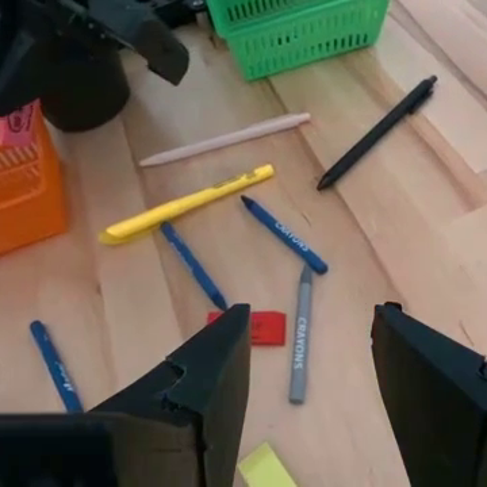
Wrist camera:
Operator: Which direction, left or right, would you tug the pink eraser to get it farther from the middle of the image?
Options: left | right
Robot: left
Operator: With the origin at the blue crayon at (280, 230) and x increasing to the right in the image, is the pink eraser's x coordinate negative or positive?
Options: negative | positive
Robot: negative
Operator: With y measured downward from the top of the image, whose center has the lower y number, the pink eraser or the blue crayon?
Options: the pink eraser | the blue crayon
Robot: the pink eraser
